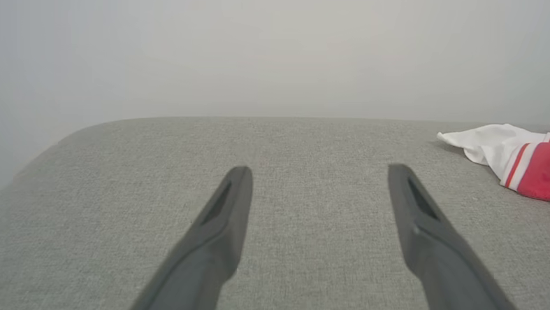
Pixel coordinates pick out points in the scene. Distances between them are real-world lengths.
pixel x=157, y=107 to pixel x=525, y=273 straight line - 23.1 inches.
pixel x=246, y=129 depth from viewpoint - 16.6 inches.
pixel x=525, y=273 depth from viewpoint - 8.9 inches.
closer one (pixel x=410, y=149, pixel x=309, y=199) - Pixel x=309, y=199.
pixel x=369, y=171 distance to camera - 13.0 inches.
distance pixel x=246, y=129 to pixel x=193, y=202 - 5.3 inches.
